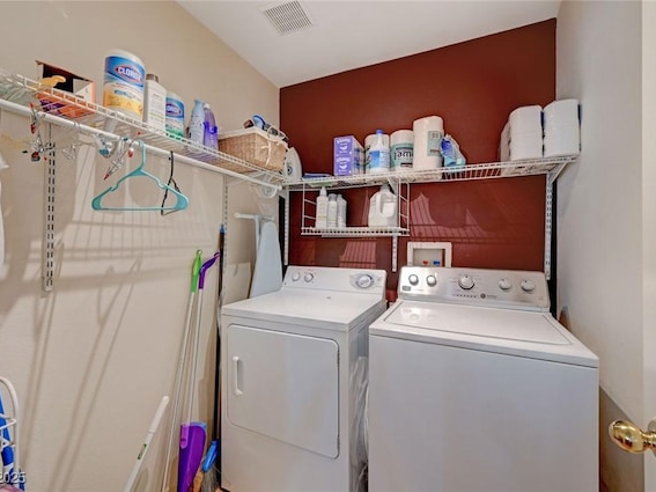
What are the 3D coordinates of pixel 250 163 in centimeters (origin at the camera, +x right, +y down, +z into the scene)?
(-42, -44, 161)

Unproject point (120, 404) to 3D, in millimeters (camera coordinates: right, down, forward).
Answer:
(-906, 695, 1301)

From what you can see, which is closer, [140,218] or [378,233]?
[140,218]

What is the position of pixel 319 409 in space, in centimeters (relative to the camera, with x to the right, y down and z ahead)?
(-4, 75, 135)

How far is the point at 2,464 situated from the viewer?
93cm

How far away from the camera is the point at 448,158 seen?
1657mm

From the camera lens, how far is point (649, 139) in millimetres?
559

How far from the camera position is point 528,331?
1.17 metres

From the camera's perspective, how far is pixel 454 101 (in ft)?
6.24

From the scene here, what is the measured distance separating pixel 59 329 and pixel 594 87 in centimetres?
229

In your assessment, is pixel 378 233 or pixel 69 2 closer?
pixel 69 2

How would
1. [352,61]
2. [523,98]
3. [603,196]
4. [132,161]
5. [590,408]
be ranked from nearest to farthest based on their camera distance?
[590,408] < [603,196] < [132,161] < [523,98] < [352,61]

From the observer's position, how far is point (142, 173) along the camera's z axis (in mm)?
1084

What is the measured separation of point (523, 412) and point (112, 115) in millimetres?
1696

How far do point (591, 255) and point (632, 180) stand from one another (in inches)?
15.8

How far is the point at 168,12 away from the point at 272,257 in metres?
1.46

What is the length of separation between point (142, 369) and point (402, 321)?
122cm

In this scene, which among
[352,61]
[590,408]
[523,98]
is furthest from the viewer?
[352,61]

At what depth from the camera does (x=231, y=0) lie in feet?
5.09

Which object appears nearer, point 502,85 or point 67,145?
point 67,145

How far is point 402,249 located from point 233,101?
4.89 feet

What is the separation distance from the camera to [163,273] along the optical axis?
148 centimetres

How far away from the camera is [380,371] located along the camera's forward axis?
1216mm
